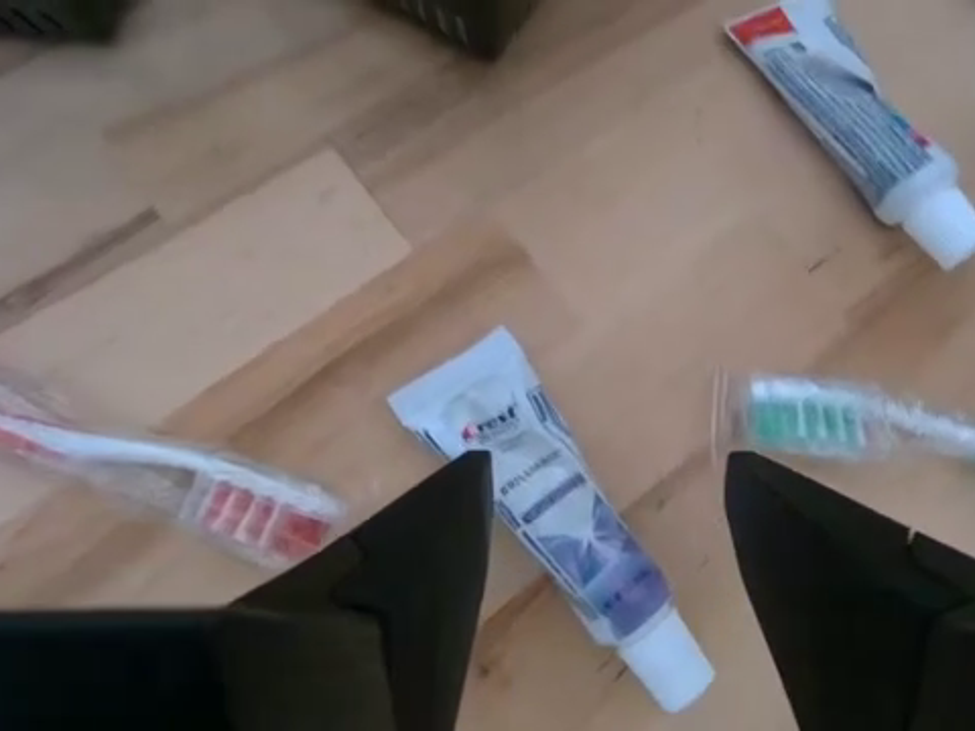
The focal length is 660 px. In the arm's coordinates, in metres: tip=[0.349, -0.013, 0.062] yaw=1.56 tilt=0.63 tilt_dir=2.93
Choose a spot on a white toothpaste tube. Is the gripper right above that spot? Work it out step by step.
White toothpaste tube: at (553, 514)
Going straight down, the gripper lands at: (566, 507)
Gap right in the picture ≈ -0.003 m
Gap up in the picture ≈ -0.002 m
Picture right, in the arm's axes = (cos(yaw), sin(yaw)) = (cos(1.56), sin(1.56)) = (0.011, 1.000)
Picture up, in the arm's axes = (-sin(yaw), cos(yaw)) = (-1.000, 0.011)
Move = gap right × picture right + gap up × picture up = -0.003 × (0.011, 1.000) + (-0.002) × (-1.000, 0.011) = (0.002, -0.003) m
Target = tip + move = (0.349, -0.013) + (0.002, -0.003) = (0.351, -0.016) m
Length of the move = √(0.002² + (-0.003)²) = 0.004 m
Lined up (within 0.02 m)? 0.004 < 0.02, so yes
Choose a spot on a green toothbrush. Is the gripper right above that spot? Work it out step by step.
Green toothbrush: at (955, 439)
Going straight down, the gripper lands at: (566, 507)
Gap right in the picture ≈ 0.109 m
Gap up in the picture ≈ 0.019 m
Picture right, in the arm's axes = (cos(yaw), sin(yaw)) = (cos(1.56), sin(1.56)) = (0.011, 1.000)
Picture up, in the arm's axes = (-sin(yaw), cos(yaw)) = (-1.000, 0.011)
Move = gap right × picture right + gap up × picture up = 0.109 × (0.011, 1.000) + 0.019 × (-1.000, 0.011) = (-0.018, 0.109) m
Target = tip + move = (0.349, -0.013) + (-0.018, 0.109) = (0.331, 0.096) m
Length of the move = √((-0.018)² + 0.109²) = 0.110 m
Lined up (within 0.02 m)? 0.110 ≥ 0.02, so no
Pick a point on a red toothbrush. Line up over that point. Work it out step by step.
Red toothbrush: at (122, 457)
Going straight down, the gripper lands at: (566, 507)
Gap right in the picture ≈ -0.107 m
Gap up in the picture ≈ 0.012 m
Picture right, in the arm's axes = (cos(yaw), sin(yaw)) = (cos(1.56), sin(1.56)) = (0.011, 1.000)
Picture up, in the arm's axes = (-sin(yaw), cos(yaw)) = (-1.000, 0.011)
Move = gap right × picture right + gap up × picture up = -0.107 × (0.011, 1.000) + 0.012 × (-1.000, 0.011) = (-0.013, -0.107) m
Target = tip + move = (0.349, -0.013) + (-0.013, -0.107) = (0.336, -0.120) m
Length of the move = √((-0.013)² + (-0.107)²) = 0.108 m
Lined up before the move (within 0.02 m)? 0.108 ≥ 0.02, so no
